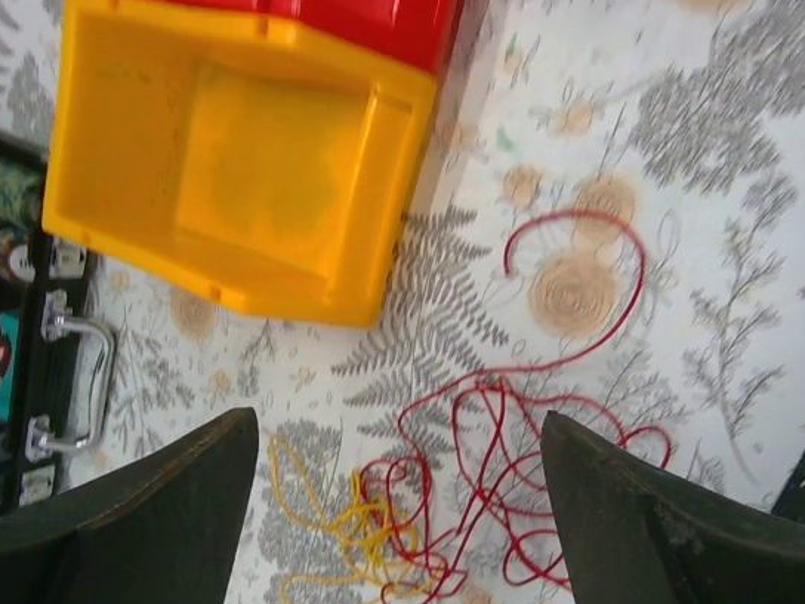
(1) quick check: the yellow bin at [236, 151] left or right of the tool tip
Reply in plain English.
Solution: I'm going with left.
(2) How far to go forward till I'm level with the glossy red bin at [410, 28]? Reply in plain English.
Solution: 181 millimetres in the pointing direction.
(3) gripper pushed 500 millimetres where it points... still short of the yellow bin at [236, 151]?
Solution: nope
